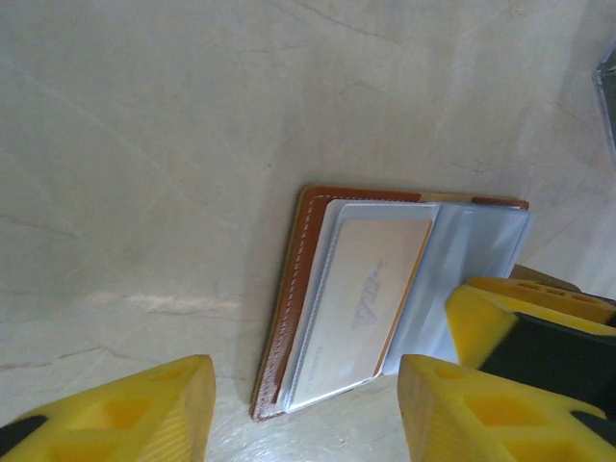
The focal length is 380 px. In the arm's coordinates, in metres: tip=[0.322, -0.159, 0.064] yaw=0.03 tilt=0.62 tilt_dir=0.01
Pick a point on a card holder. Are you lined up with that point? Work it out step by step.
Card holder: pixel (268, 403)
Going straight down, the gripper lands at: (225, 289)
Error right in the image ≈ 0.011 m
Error up in the image ≈ -0.060 m
Image right, in the arm's axes = (cos(yaw), sin(yaw)) = (cos(0.03), sin(0.03)) = (1.000, 0.030)
Image up, in the arm's axes = (-sin(yaw), cos(yaw)) = (-0.030, 1.000)
Move = error right × image right + error up × image up = 0.011 × (1.000, 0.030) + (-0.060) × (-0.030, 1.000) = (0.013, -0.060) m
New position = tip + move = (0.322, -0.159) + (0.013, -0.060) = (0.335, -0.219) m
Distance to move = √(0.013² + (-0.060)²) = 0.061 m
Lined up (within 0.02 m)? 0.061 ≥ 0.02, so no
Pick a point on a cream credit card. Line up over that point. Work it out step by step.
Cream credit card: pixel (375, 259)
Going straight down, the gripper lands at: (225, 289)
Error right in the image ≈ 0.060 m
Error up in the image ≈ -0.004 m
Image right, in the arm's axes = (cos(yaw), sin(yaw)) = (cos(0.03), sin(0.03)) = (1.000, 0.030)
Image up, in the arm's axes = (-sin(yaw), cos(yaw)) = (-0.030, 1.000)
Move = error right × image right + error up × image up = 0.060 × (1.000, 0.030) + (-0.004) × (-0.030, 1.000) = (0.060, -0.002) m
New position = tip + move = (0.322, -0.159) + (0.060, -0.002) = (0.382, -0.161) m
Distance to move = √(0.060² + (-0.002)²) = 0.060 m
Lined up before moving (within 0.02 m)? 0.060 ≥ 0.02, so no
